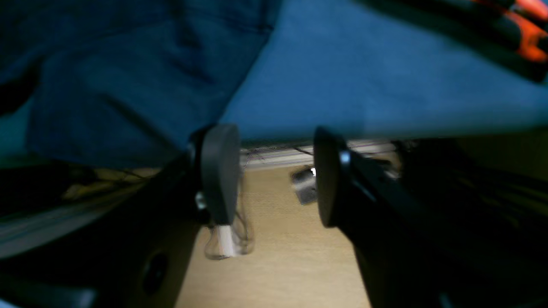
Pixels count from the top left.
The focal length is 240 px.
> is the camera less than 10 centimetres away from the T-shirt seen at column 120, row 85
Nope
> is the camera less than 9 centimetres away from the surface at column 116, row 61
Nope
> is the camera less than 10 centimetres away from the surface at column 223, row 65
Nope
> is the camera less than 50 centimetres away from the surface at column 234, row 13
Yep
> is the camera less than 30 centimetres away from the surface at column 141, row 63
Yep
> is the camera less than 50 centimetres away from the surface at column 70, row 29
Yep
